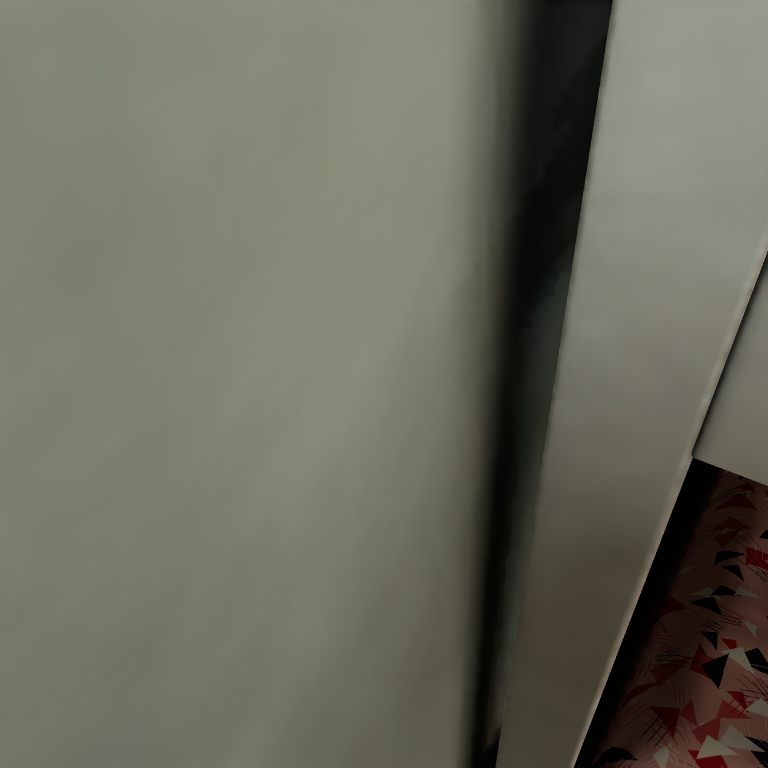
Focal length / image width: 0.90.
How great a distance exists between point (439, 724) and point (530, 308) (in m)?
0.314

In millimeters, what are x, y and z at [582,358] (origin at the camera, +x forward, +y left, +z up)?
(260, -74, 10)

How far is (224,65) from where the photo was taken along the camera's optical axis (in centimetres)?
11.9

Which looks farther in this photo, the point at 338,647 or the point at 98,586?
the point at 338,647

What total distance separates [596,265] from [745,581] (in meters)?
0.779

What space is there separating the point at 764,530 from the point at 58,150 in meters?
0.990

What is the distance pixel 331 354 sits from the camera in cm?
18.3

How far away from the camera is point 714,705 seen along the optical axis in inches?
29.50

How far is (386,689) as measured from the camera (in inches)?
13.28

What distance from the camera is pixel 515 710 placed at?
494 mm

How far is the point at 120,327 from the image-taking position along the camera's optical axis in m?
0.120

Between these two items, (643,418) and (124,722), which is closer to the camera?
(124,722)

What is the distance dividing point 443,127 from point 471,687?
1.517 feet

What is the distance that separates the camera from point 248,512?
17.5 centimetres

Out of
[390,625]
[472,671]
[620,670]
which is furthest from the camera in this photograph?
[620,670]

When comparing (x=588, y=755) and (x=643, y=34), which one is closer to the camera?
(x=643, y=34)

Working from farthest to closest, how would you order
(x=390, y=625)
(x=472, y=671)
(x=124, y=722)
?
(x=472, y=671)
(x=390, y=625)
(x=124, y=722)

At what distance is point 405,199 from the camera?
0.616 feet

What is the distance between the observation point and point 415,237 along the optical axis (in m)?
0.200

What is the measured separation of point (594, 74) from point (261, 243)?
0.203 m

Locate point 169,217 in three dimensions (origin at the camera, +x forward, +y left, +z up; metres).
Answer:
(0.120, 0.037, 0.029)

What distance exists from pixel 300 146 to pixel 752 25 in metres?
0.115

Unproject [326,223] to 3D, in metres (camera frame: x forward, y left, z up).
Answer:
(0.160, 0.013, 0.037)
